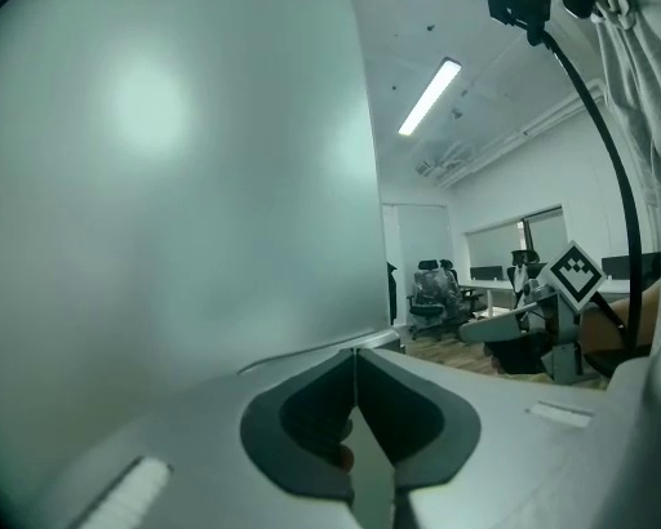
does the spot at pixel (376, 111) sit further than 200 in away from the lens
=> no
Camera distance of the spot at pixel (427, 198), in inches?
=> approx. 134.3 in
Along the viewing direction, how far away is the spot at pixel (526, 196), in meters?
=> approx. 1.961 m
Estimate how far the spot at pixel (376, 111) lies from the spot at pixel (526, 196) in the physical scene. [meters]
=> approx. 2.709 m
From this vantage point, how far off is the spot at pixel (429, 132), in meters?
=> approx. 2.576 m
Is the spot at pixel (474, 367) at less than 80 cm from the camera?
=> no
